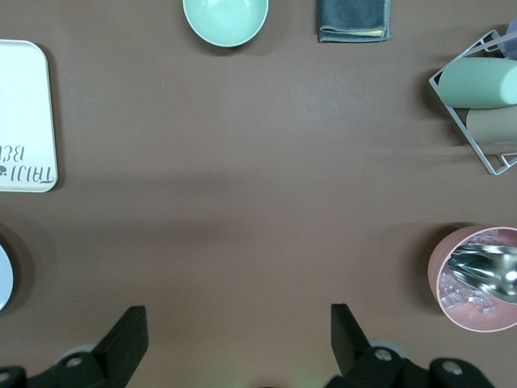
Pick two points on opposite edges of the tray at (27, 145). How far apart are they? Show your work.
True span ≈ 26.6 cm
Edges: (29, 42), (29, 191)
Span in the image = 191 - 42 = 149 px
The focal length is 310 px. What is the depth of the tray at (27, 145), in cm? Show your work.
Depth = focal length * true span / span in the image = 310 * 26.6 / 149 = 55.3 cm
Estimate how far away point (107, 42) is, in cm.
54.6
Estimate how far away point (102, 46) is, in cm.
54.8
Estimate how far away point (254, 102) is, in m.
0.568
